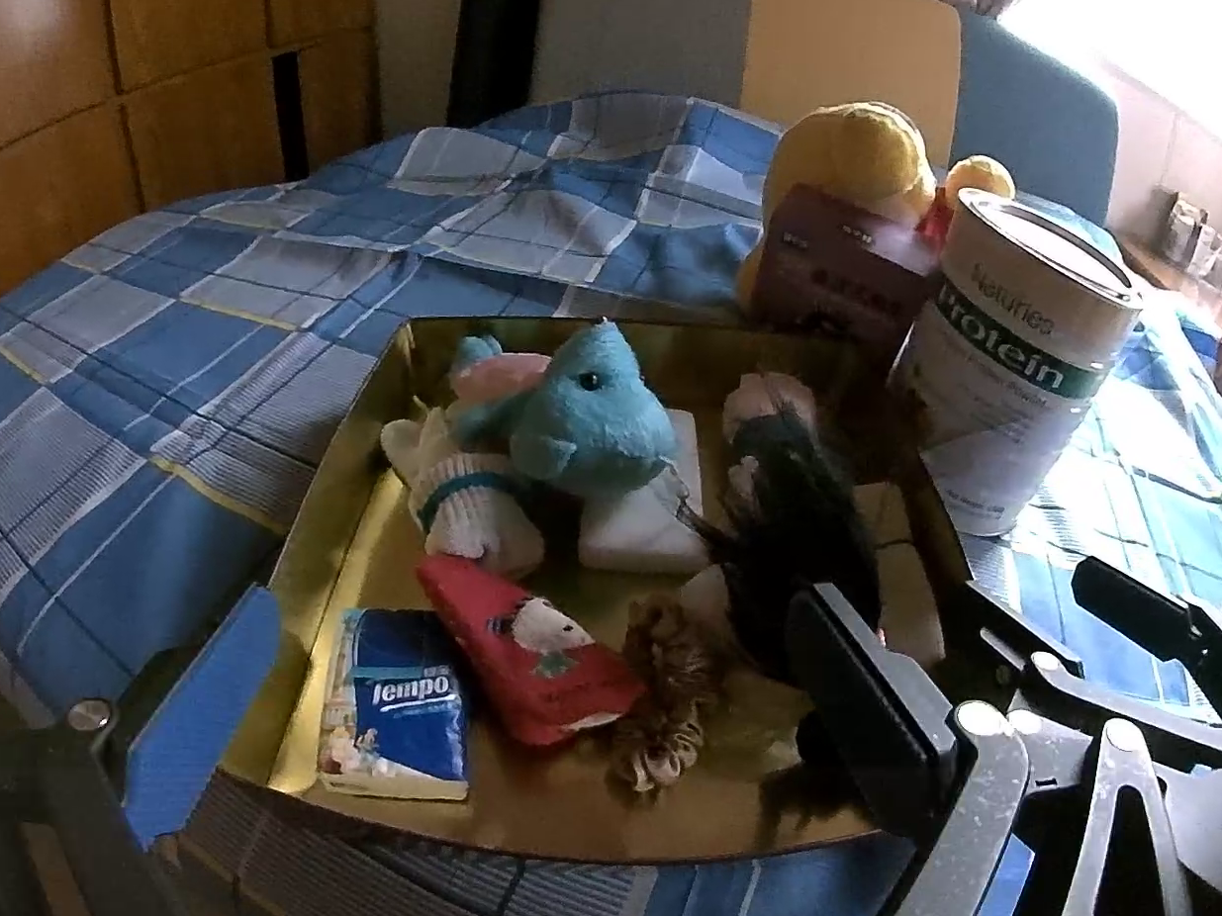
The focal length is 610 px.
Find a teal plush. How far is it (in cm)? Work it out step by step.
Pixel: (588, 417)
Opposite edges: (538, 384), (606, 497)
Apparent span = √((606 - 538)² + (497 - 384)²) = 132 px
Physical span ≈ 5.5 cm
Distance from the camera = focal length × physical span / apparent span = 610 × 5.5 / 132 = 25.4 cm
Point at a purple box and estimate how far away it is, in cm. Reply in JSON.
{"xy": [843, 270], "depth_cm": 31.4}
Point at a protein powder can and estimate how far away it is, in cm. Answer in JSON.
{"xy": [1022, 368], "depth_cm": 22.4}
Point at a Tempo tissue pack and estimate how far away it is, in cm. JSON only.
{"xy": [406, 701], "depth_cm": 19.2}
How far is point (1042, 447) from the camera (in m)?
0.238
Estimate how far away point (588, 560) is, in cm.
26.4
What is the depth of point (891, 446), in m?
0.275
